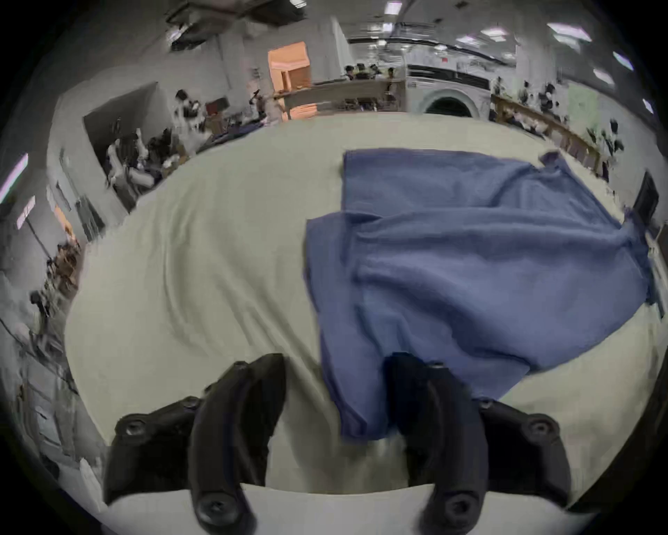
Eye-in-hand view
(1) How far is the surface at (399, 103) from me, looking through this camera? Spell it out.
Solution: ninety-nine centimetres
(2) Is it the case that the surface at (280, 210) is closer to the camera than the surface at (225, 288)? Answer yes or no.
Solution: no
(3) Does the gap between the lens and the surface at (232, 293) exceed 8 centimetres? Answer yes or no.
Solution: yes
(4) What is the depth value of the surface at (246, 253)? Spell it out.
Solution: seventeen centimetres
